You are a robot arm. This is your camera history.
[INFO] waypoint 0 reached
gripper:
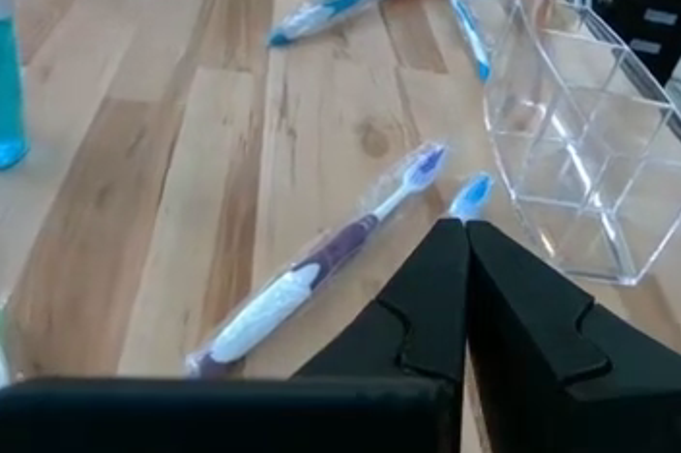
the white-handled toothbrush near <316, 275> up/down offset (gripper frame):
down 96 mm
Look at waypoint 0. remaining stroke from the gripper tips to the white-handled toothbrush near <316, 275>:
153 mm
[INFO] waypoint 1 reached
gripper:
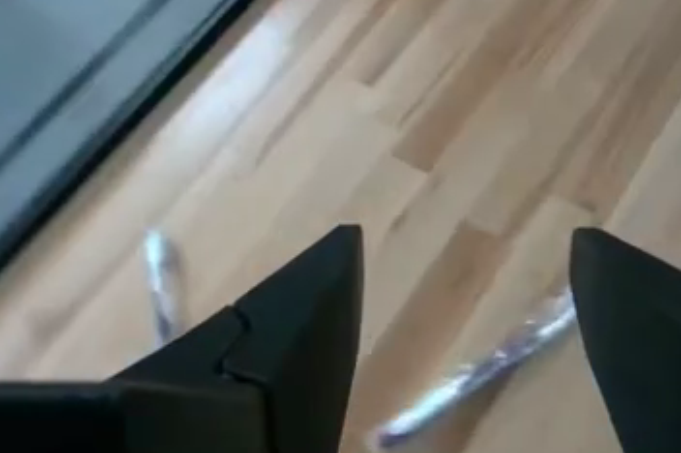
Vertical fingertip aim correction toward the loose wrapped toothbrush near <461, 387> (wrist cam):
down
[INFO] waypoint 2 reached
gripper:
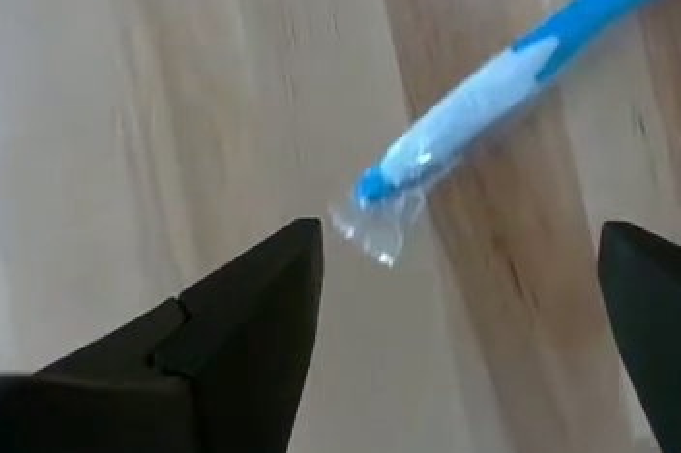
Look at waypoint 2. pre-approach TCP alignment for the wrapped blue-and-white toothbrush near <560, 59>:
right 33 mm, up 19 mm
